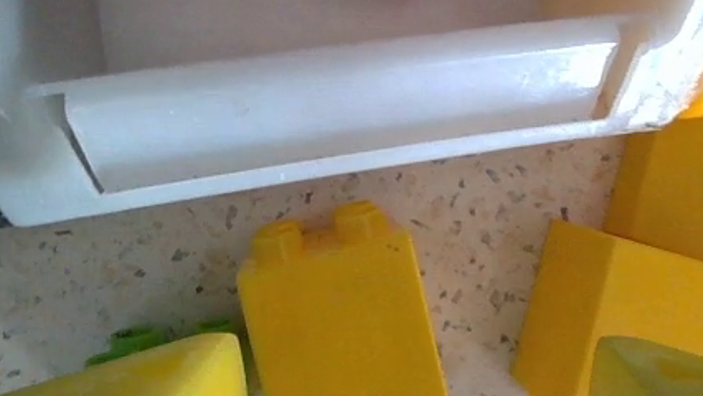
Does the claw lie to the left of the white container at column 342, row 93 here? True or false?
False

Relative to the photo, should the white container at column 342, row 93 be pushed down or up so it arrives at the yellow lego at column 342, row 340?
Down

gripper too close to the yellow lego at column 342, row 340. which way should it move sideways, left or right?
Right

